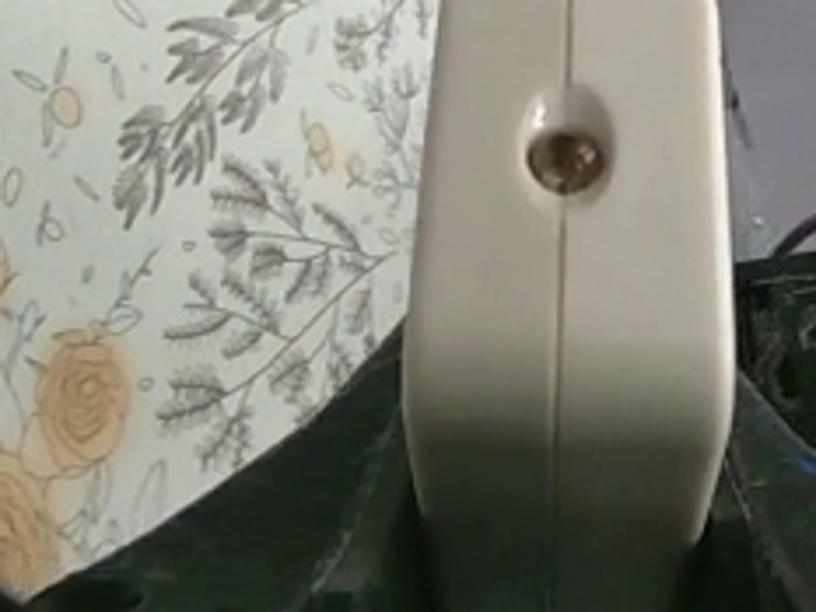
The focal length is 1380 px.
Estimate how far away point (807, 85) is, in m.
0.763
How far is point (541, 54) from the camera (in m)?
0.088
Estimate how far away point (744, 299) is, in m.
0.489
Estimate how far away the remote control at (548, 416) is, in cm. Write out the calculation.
Physical span: about 1.9 cm
Opposite edges: (404, 416), (730, 416)
Span in pixels = 730 - 404 = 326 px
Distance from the camera = focal length * physical span / span in pixels = 1380 * 1.9 / 326 = 8.0 cm
